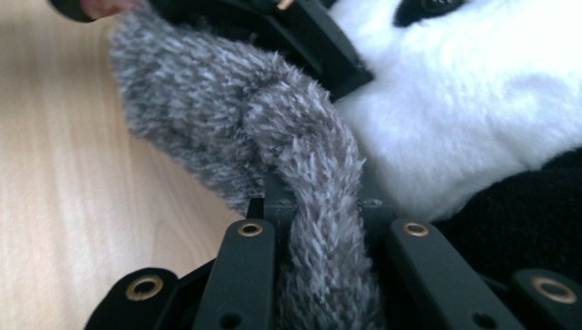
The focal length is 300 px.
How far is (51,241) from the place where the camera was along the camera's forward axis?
152 millimetres

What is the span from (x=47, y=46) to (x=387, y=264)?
0.247 m

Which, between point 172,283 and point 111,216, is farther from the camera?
point 111,216

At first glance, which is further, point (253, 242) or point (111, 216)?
point (111, 216)

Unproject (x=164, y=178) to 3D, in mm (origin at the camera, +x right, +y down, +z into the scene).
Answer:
(-70, 7, 166)

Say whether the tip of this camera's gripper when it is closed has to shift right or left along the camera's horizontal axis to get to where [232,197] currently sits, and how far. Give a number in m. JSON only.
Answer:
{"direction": "left", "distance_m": 0.030}

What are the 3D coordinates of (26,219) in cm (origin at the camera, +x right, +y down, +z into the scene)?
(-13.8, 2.8, 15.6)

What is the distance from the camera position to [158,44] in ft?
0.311

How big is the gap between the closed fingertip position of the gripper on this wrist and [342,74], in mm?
45

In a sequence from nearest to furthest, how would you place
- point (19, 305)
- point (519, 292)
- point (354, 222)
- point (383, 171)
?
point (519, 292)
point (354, 222)
point (383, 171)
point (19, 305)

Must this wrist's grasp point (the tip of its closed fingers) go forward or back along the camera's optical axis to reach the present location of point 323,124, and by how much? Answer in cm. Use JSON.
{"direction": "back", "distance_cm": 2.5}

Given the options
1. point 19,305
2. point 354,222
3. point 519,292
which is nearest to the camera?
point 519,292

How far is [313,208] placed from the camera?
77 mm

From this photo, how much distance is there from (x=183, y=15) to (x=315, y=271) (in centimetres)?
8.6

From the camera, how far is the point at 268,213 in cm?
8.0

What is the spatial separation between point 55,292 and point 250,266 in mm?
140

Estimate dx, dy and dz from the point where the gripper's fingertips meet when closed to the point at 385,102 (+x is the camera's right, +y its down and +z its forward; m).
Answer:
(0.027, -0.032, 0.001)

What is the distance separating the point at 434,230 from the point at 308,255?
0.104 feet

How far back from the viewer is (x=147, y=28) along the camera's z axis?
0.096m

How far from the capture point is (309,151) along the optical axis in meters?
0.084

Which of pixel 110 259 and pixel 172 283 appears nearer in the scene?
pixel 172 283

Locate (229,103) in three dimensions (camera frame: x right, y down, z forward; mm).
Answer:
(-19, -20, 94)

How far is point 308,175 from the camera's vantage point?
0.081 m

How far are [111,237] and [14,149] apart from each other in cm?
8.2

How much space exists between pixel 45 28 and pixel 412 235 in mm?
262

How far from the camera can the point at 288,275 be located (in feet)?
0.241

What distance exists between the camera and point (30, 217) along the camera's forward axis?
0.511 feet
